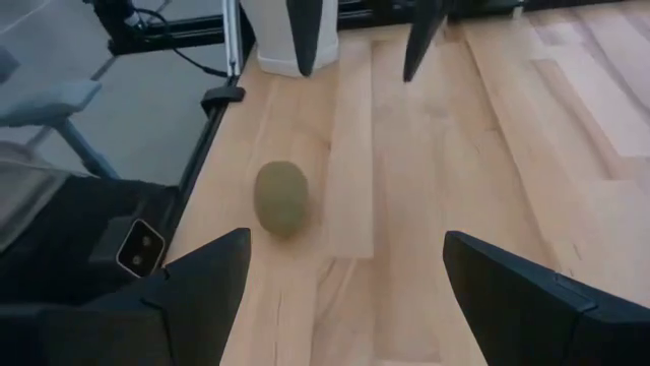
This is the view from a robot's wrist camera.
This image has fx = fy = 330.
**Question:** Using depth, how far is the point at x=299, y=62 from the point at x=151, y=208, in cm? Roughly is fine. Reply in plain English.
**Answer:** 21 cm

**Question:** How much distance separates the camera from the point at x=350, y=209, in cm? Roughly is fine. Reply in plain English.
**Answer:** I'd say 31 cm.

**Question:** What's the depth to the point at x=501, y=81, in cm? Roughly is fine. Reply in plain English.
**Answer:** Somewhere near 40 cm.

